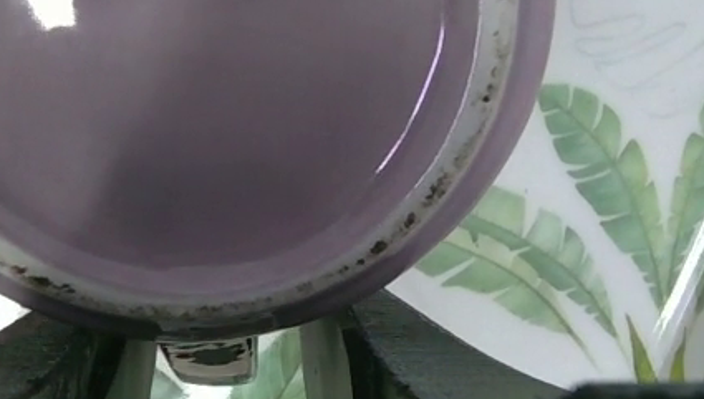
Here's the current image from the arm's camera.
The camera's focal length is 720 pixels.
range to the point at <572, 20>	168 millimeters.
measured depth of the point at <111, 35>	71 millimeters.
the point at <83, 105> range from camera	73 millimeters.
Euclidean the point at <83, 105>–the point at <419, 361>	46 millimeters.
